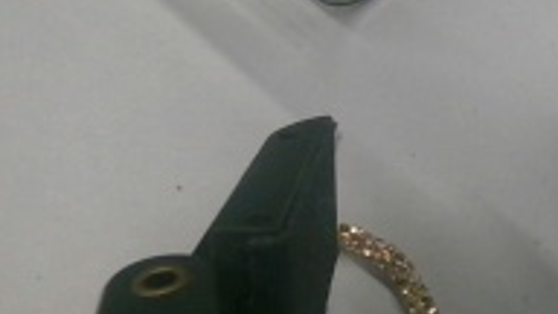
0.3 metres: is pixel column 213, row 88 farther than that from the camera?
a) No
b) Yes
a

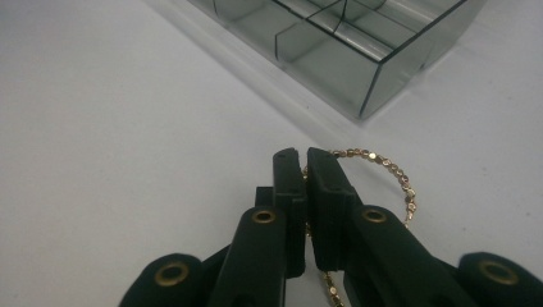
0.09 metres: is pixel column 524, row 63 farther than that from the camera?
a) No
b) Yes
b

